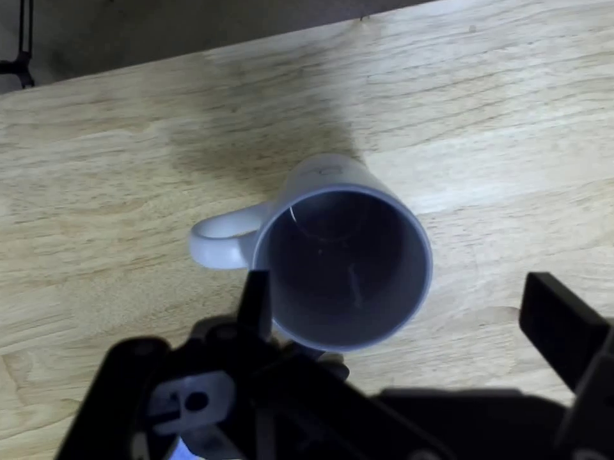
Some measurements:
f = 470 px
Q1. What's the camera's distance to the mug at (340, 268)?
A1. 0.303 m

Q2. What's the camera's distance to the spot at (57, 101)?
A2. 0.313 m

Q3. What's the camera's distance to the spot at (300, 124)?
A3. 0.318 m

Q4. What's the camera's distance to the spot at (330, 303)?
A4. 0.263 m

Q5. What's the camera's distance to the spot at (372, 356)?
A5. 0.380 m

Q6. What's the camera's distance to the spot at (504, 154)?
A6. 0.325 m

